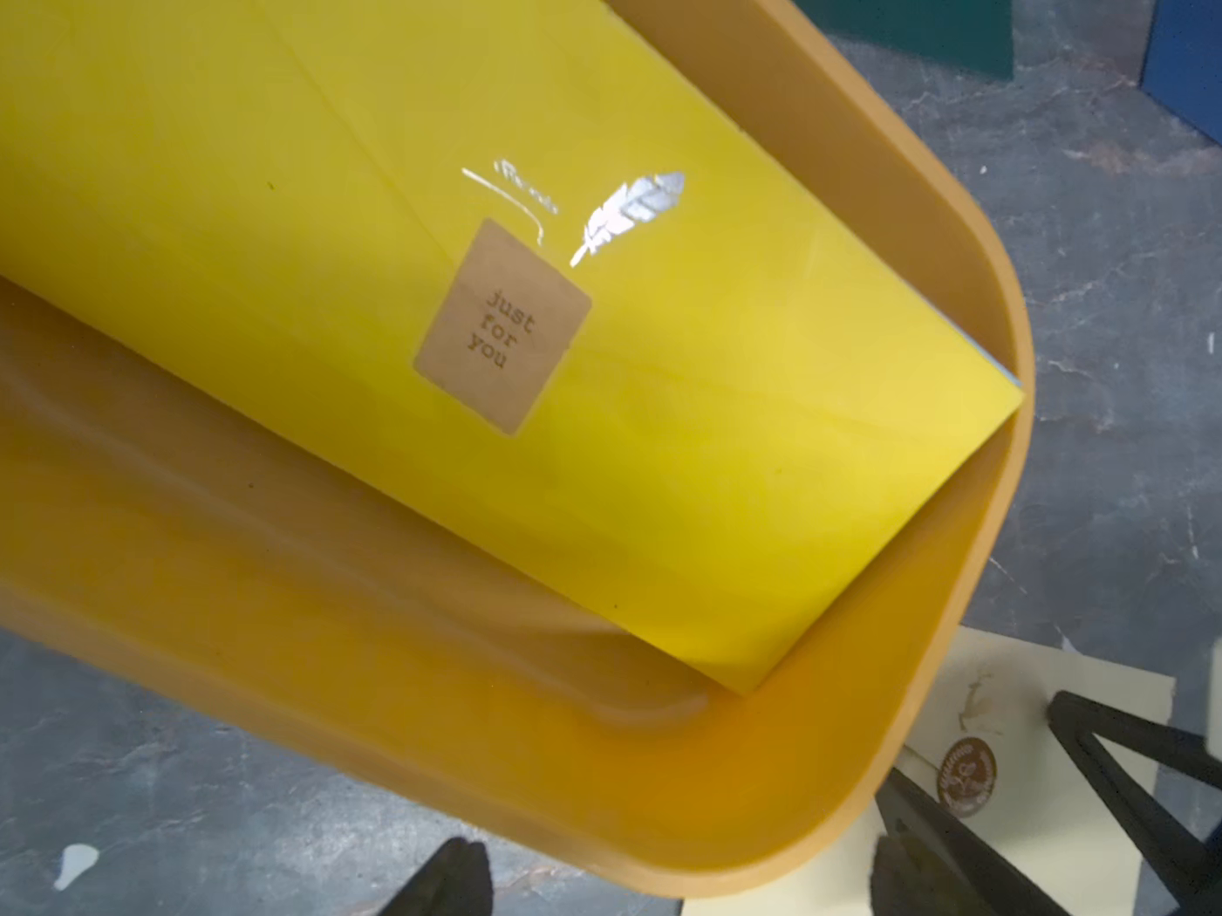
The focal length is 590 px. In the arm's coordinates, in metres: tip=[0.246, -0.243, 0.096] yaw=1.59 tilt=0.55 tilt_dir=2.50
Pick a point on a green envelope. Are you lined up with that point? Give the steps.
Green envelope: at (942, 37)
Spot straight below the gripper: (575, 692)
Error right in the image ≈ 0.135 m
Error up in the image ≈ 0.209 m
Image right, in the arm's axes = (cos(yaw), sin(yaw)) = (cos(1.59), sin(1.59)) = (-0.019, 1.000)
Image up, in the arm's axes = (-sin(yaw), cos(yaw)) = (-1.000, -0.019)
Move = error right × image right + error up × image up = 0.135 × (-0.019, 1.000) + 0.209 × (-1.000, -0.019) = (-0.212, 0.131) m
New position = tip + move = (0.246, -0.243) + (-0.212, 0.131) = (0.034, -0.112) m
Distance to move = √((-0.212)² + 0.131²) = 0.249 m
Lined up (within 0.02 m)? 0.249 ≥ 0.02, so no
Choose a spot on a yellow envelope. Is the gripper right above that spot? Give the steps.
Yellow envelope: at (425, 223)
Spot straight below the gripper: (575, 692)
Error right in the image ≈ -0.037 m
Error up in the image ≈ 0.107 m
Image right, in the arm's axes = (cos(yaw), sin(yaw)) = (cos(1.59), sin(1.59)) = (-0.019, 1.000)
Image up, in the arm's axes = (-sin(yaw), cos(yaw)) = (-1.000, -0.019)
Move = error right × image right + error up × image up = -0.037 × (-0.019, 1.000) + 0.107 × (-1.000, -0.019) = (-0.106, -0.039) m
New position = tip + move = (0.246, -0.243) + (-0.106, -0.039) = (0.140, -0.282) m
Distance to move = √((-0.106)² + (-0.039)²) = 0.113 m
Lined up (within 0.02 m)? 0.113 ≥ 0.02, so no
